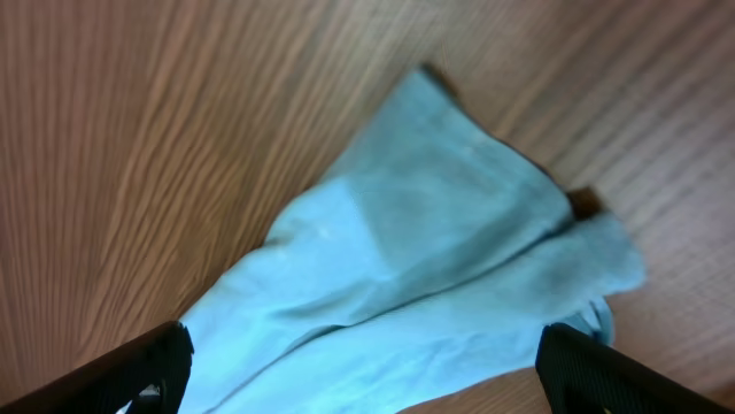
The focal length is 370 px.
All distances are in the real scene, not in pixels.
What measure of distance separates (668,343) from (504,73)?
166 millimetres

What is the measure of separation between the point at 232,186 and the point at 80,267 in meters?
0.186

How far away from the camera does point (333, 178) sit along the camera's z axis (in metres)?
0.200

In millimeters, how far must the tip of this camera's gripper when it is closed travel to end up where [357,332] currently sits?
148

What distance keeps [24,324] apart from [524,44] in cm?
50.6

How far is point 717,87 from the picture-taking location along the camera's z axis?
141mm

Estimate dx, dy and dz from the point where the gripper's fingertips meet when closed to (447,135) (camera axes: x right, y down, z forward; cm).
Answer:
(4.0, -6.8, 8.1)

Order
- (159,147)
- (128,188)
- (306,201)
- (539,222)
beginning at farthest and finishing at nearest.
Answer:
1. (128,188)
2. (159,147)
3. (306,201)
4. (539,222)

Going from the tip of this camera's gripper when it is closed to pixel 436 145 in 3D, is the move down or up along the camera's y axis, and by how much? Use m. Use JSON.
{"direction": "up", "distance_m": 0.064}

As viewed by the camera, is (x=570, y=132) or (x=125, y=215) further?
(x=125, y=215)

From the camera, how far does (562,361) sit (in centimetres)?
8.4

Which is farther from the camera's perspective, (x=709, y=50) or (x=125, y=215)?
(x=125, y=215)

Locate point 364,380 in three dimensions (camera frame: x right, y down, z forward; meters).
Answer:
(0.001, 0.120, 0.255)

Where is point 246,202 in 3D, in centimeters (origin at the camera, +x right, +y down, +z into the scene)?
(-7.2, -0.2, 22.8)

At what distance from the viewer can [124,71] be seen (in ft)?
0.692

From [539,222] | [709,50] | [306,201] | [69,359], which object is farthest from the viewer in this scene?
[69,359]

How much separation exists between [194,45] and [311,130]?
7.5 centimetres

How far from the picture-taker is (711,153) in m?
0.151

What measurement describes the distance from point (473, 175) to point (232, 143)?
5.26 inches

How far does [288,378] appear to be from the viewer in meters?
0.270

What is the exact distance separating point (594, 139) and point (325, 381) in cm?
22.3

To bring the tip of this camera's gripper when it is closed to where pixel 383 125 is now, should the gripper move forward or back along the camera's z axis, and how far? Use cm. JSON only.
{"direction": "forward", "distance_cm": 8.8}

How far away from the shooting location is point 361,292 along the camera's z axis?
0.729 ft

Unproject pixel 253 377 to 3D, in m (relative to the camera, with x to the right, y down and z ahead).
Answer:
(-0.085, 0.132, 0.285)

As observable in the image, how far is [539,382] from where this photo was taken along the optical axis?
227 mm

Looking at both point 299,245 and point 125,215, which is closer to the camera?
point 299,245

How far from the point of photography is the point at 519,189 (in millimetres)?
178
